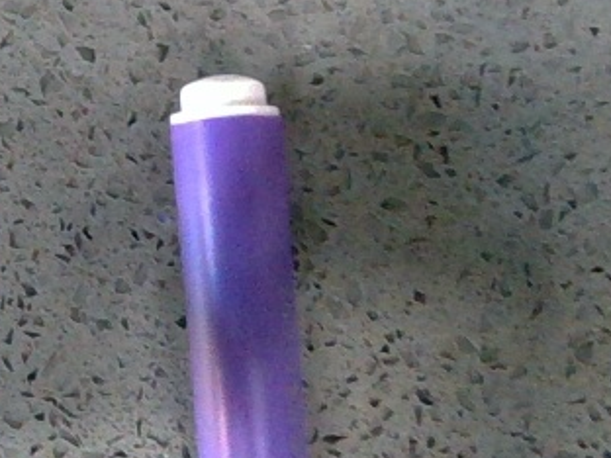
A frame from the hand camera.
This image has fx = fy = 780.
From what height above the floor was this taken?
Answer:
About 0.116 m
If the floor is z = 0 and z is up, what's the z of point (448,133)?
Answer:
About 0.000 m
